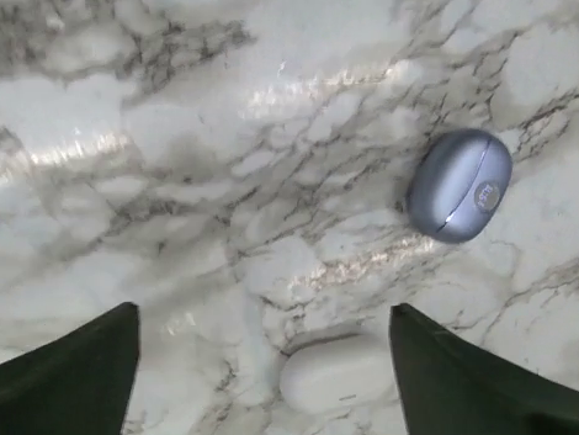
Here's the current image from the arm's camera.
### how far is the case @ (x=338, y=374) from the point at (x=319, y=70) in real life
6.5 in.

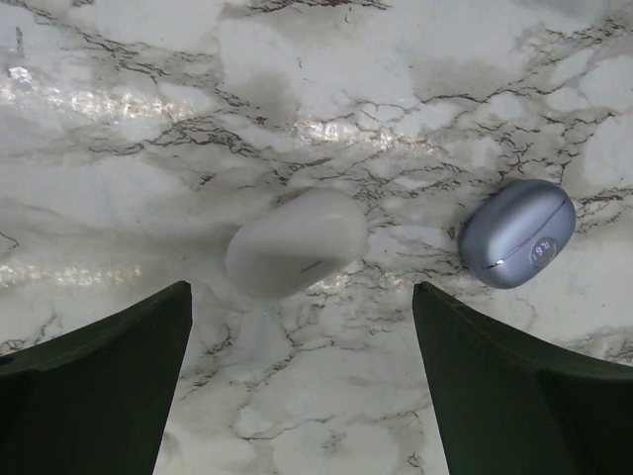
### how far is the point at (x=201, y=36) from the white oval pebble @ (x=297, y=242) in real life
3.8 in.

